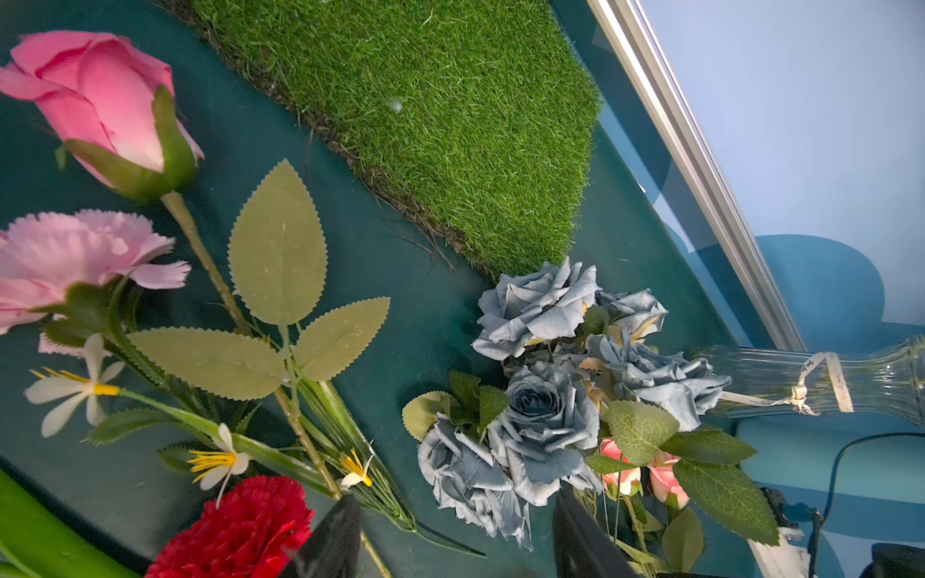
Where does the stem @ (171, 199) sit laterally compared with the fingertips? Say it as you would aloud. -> one hundred twenty-eight millimetres left
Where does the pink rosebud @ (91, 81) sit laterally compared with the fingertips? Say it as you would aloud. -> one hundred thirty-one millimetres left
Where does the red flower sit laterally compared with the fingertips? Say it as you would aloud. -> eighty-eight millimetres left
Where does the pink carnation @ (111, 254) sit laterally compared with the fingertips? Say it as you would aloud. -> one hundred twenty-nine millimetres left
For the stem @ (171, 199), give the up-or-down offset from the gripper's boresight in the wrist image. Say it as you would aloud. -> sixty-four millimetres up
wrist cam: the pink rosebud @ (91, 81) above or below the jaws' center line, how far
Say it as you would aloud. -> one hundred five millimetres up
